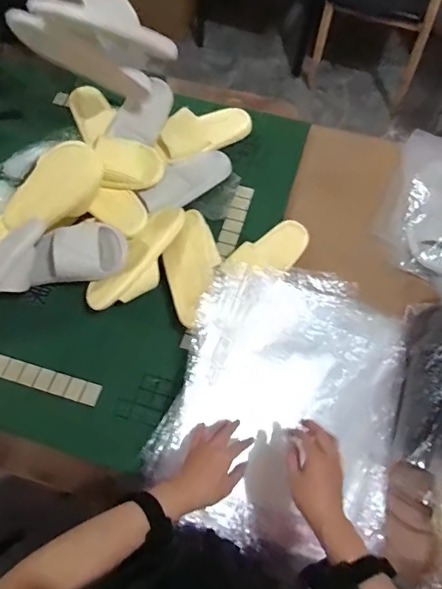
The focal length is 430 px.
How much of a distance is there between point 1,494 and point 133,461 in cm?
72.6

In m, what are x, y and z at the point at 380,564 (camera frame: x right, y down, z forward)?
(0.176, 0.298, 0.464)

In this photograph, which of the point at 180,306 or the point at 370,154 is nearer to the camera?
the point at 180,306

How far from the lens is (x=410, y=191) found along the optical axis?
0.886m

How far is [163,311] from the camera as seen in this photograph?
79.7 cm

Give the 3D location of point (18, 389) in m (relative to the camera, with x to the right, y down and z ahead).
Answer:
(-0.360, 0.169, 0.763)

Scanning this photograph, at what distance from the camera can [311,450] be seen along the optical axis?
1.856 ft

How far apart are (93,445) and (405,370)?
1.770ft

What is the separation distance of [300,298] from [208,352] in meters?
0.194

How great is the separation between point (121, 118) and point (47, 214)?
0.907 ft

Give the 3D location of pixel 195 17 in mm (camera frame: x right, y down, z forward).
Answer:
(-110, -1180, 1912)

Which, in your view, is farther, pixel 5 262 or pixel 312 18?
pixel 312 18

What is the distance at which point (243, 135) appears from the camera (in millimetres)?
991

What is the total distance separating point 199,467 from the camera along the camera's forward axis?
22.21 inches

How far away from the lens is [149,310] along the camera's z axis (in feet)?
2.627

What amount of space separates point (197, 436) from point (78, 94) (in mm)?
815

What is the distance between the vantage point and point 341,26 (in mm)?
1957

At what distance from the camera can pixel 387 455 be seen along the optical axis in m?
0.648

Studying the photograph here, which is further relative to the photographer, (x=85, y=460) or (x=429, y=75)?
(x=429, y=75)

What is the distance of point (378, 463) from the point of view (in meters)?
0.652

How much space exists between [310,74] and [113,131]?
4.158 feet

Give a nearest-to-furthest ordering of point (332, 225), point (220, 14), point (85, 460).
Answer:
point (85, 460) < point (332, 225) < point (220, 14)

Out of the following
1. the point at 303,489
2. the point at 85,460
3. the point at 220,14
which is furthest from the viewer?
the point at 220,14
